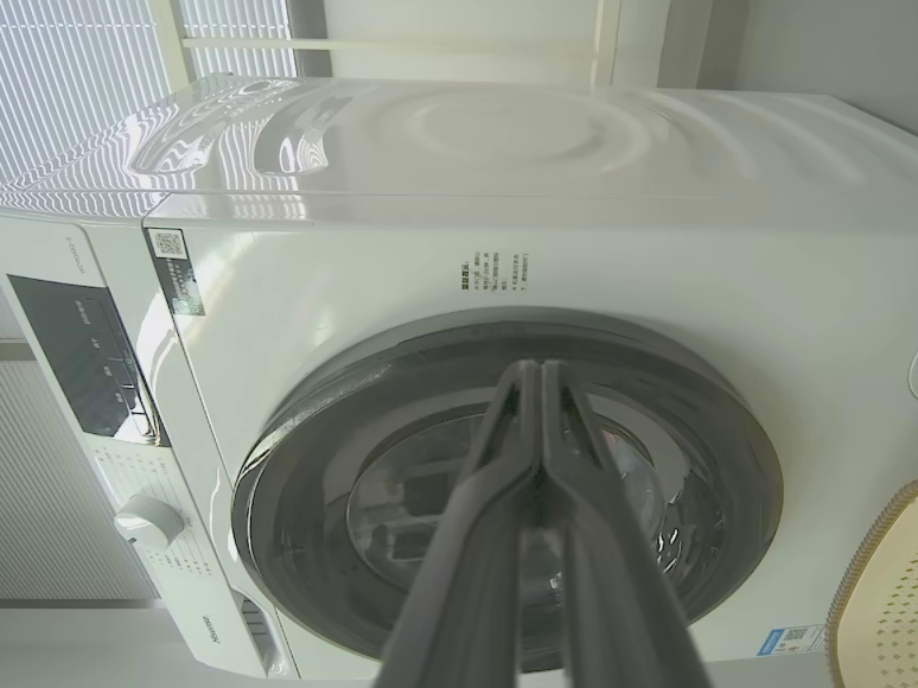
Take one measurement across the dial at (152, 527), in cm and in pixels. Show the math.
Actual span ≈ 5.2 cm
Edge pixels: (125, 502), (170, 543)
Span in the image = √((170 - 125)² + (543 - 502)²) = 61 px
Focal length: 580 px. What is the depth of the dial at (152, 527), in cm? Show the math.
Depth = focal length × actual span / span in the image = 580 × 5.2 / 61 = 49.4 cm
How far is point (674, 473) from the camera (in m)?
0.456
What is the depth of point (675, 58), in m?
1.061
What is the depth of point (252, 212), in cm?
36.7
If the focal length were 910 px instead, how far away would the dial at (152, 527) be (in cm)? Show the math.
Depth = focal length × actual span / span in the image = 910 × 5.2 / 61 = 77.6 cm
